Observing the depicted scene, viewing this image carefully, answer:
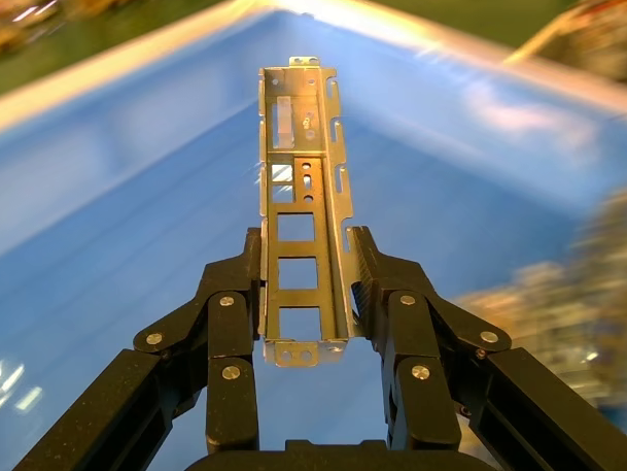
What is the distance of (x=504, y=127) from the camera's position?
0.334m

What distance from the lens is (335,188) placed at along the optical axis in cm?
16.8

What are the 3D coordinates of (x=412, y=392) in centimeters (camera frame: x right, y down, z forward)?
(1.9, 3.0, 8.8)

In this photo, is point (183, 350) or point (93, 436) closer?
point (93, 436)

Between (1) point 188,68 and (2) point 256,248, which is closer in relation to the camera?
(2) point 256,248

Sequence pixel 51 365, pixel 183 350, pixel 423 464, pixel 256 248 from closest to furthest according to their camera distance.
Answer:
pixel 423 464, pixel 183 350, pixel 256 248, pixel 51 365

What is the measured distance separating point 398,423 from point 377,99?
34.1cm

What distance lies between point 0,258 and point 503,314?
0.309 m

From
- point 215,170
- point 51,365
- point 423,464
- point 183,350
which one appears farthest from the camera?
point 215,170

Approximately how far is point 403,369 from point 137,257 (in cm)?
23.6

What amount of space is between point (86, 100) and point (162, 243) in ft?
0.355

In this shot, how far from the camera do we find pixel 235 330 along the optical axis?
0.341ft

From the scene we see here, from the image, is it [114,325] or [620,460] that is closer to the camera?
[620,460]

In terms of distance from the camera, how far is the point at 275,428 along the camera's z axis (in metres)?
0.222

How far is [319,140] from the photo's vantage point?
7.21 inches

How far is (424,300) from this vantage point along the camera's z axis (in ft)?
0.386

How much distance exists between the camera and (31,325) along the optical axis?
24.9cm

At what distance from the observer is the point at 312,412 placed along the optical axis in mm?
228

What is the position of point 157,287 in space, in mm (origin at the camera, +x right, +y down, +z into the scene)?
(-98, 32, 273)

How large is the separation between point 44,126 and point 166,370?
243 mm

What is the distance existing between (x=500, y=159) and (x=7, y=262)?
0.355 metres

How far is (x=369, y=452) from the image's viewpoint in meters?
0.071

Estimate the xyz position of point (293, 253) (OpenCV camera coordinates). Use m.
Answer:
(-0.007, 0.006, 0.157)
